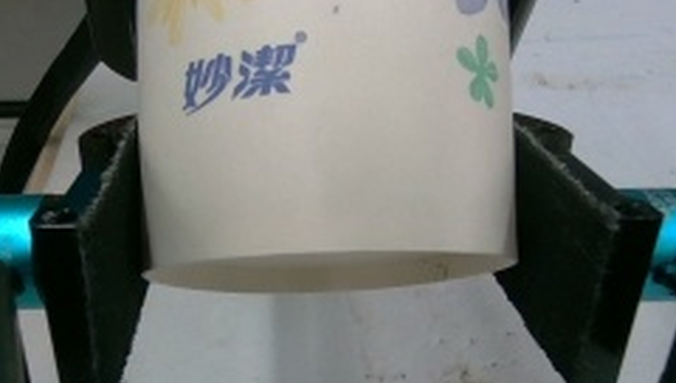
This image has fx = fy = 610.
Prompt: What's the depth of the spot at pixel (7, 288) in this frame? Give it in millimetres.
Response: The camera is 66 mm from the spot at pixel (7, 288).

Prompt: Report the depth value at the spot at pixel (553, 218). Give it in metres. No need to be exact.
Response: It's 0.09 m away.

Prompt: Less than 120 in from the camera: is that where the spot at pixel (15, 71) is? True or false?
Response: true

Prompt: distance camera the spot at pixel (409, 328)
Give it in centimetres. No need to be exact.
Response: Roughly 24 cm.

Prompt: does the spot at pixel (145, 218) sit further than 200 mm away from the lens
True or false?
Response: false

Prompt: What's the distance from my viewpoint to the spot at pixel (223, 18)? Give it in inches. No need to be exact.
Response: Roughly 3 in from the viewpoint.

